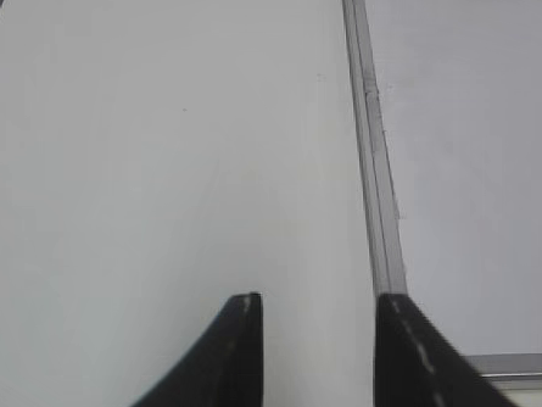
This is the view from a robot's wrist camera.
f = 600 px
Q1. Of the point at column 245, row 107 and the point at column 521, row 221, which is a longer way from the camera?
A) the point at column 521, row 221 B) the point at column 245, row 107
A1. B

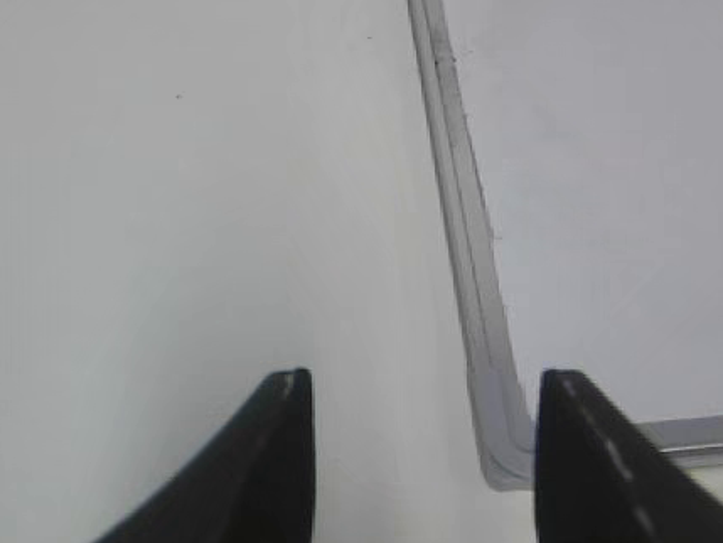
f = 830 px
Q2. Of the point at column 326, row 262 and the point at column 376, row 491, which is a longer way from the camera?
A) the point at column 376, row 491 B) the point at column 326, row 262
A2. B

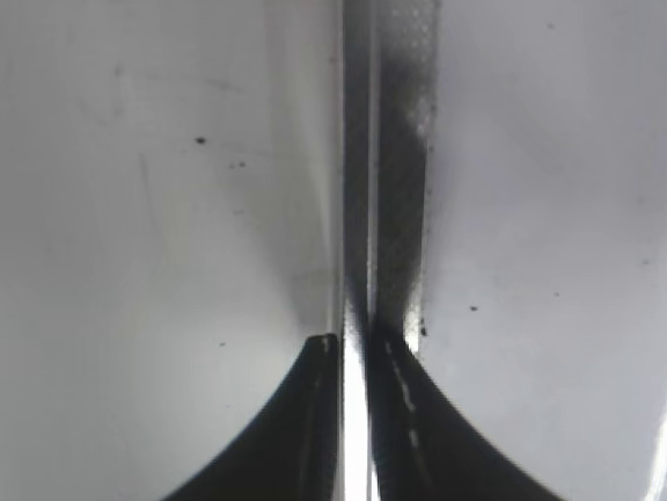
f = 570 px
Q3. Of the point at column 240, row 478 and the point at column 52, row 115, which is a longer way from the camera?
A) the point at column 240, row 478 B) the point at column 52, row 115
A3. B

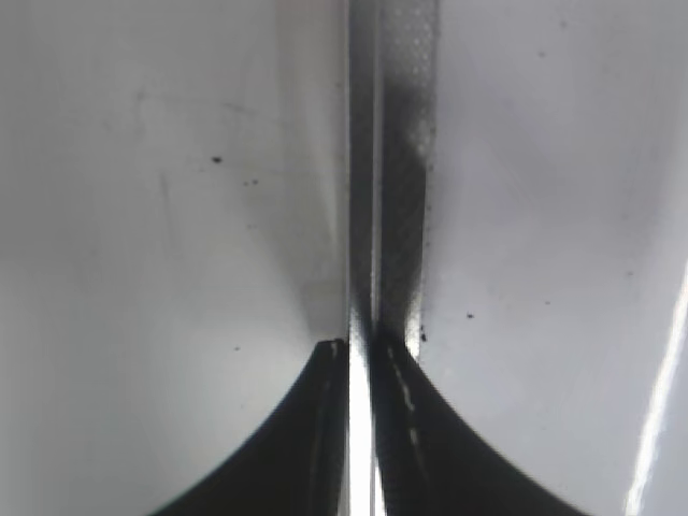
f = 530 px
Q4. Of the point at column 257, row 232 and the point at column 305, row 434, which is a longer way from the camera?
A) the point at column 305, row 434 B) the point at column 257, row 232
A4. B

